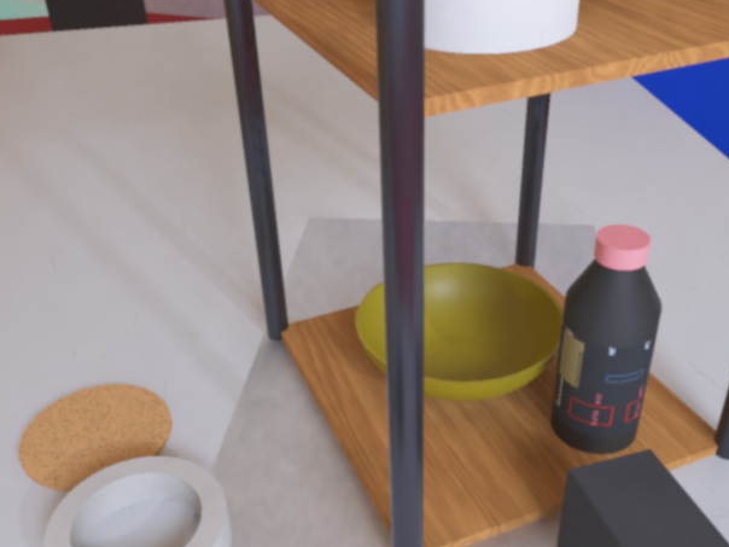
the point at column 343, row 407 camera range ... 0.574 m
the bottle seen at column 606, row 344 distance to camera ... 0.480 m
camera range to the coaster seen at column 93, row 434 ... 0.566 m
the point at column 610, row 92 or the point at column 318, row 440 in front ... The point at column 318, row 440
